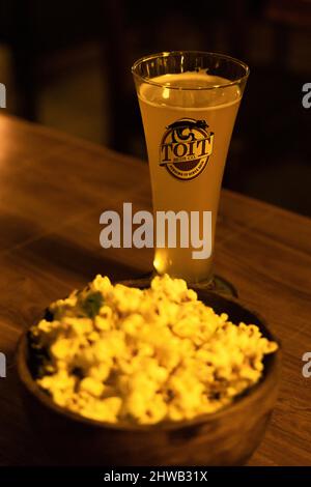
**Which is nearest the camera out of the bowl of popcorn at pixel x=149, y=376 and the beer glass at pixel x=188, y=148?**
bowl of popcorn

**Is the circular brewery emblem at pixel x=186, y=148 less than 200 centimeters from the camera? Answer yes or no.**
Yes

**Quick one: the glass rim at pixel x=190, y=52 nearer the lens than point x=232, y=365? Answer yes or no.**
No

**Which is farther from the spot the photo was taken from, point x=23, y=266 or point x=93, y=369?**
point x=23, y=266

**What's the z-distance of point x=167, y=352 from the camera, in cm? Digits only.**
72

